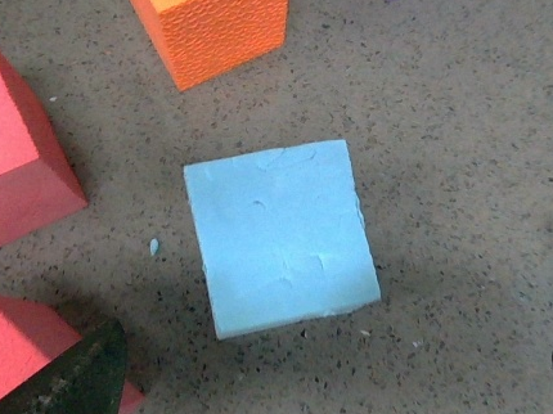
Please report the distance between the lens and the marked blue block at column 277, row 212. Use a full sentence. Measured from the camera, the marked blue block at column 277, row 212 is 18.2 centimetres away.
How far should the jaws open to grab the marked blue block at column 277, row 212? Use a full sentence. A grasp on the marked blue block at column 277, row 212 requires a jaw opening of about 5.8 centimetres.
